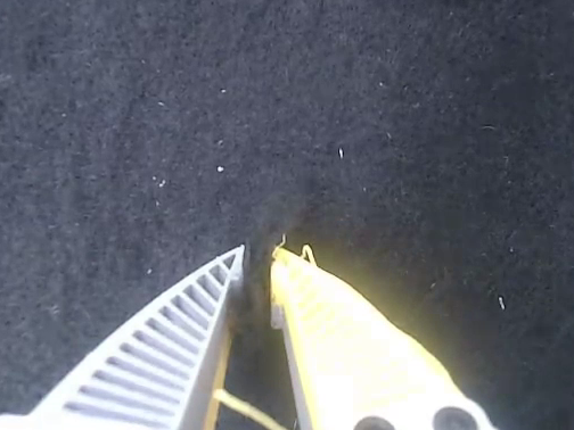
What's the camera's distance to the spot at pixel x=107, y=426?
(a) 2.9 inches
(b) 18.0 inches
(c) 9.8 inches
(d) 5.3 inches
a
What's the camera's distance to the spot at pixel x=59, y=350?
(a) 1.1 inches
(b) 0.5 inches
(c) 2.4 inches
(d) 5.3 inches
d
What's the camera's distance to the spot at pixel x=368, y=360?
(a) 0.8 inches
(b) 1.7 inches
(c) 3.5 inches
c
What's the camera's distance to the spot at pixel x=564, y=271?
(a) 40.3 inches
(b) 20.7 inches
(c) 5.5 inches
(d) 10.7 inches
c
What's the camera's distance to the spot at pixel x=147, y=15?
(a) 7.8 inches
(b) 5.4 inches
b
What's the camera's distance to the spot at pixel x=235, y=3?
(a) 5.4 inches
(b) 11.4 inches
a
